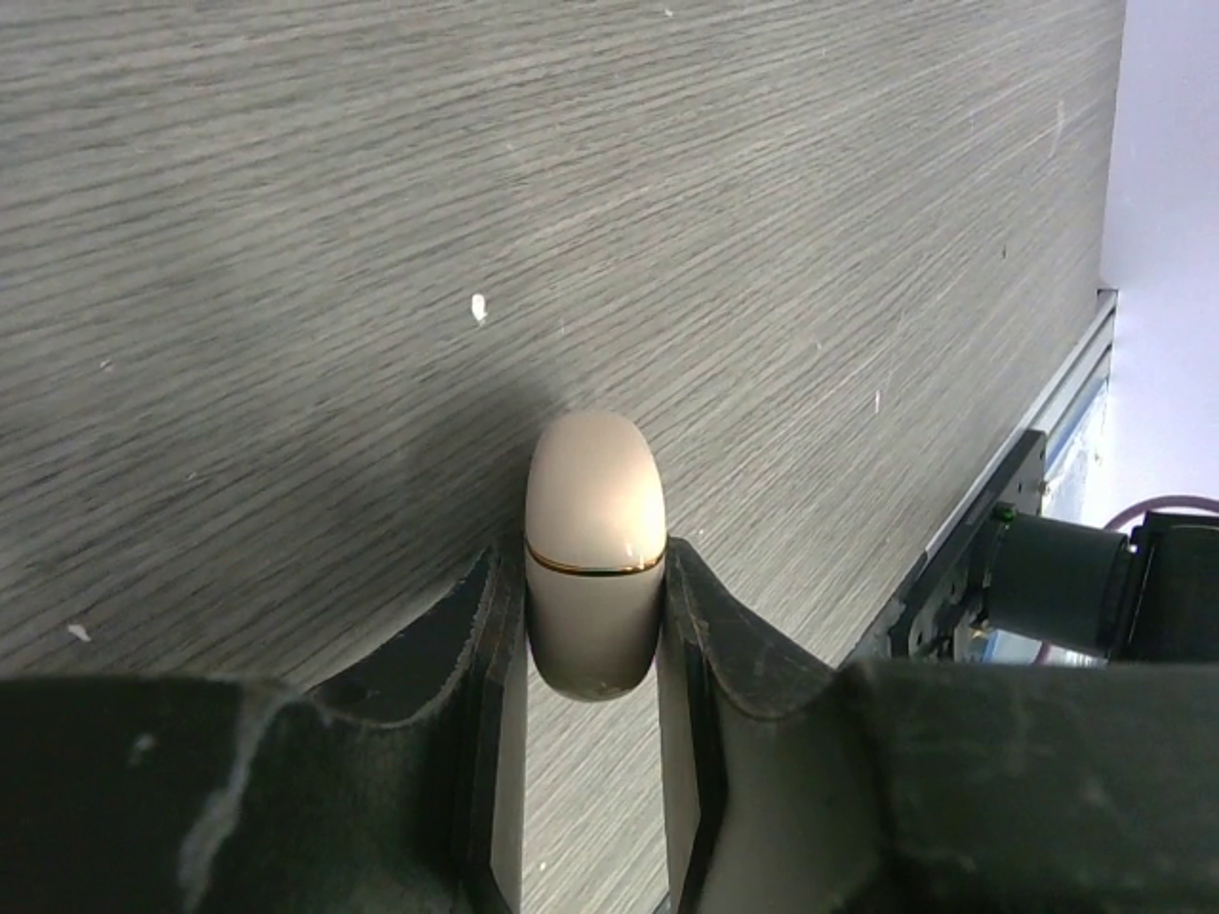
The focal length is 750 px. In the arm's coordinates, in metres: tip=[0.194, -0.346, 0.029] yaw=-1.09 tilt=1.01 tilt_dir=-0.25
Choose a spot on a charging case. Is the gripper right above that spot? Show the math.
Charging case: pixel (597, 499)
Where the gripper would land: (535, 535)
Error right in the image ≈ -0.020 m, after correcting for the viewing angle (in raw pixels, the point is right of the landing spot)
Error up in the image ≈ 0.017 m
Image right, in the arm's axes = (cos(yaw), sin(yaw)) = (cos(-1.09), sin(-1.09)) = (0.462, -0.887)
Image up, in the arm's axes = (-sin(yaw), cos(yaw)) = (0.887, 0.462)
Move = error right × image right + error up × image up = -0.020 × (0.462, -0.887) + 0.017 × (0.887, 0.462) = (0.006, 0.026) m
Target = tip + move = (0.194, -0.346) + (0.006, 0.026) = (0.200, -0.320) m
Distance to move = √(0.006² + 0.026²) = 0.027 m
Lined up (within 0.02 m)? 0.027 ≥ 0.02, so no
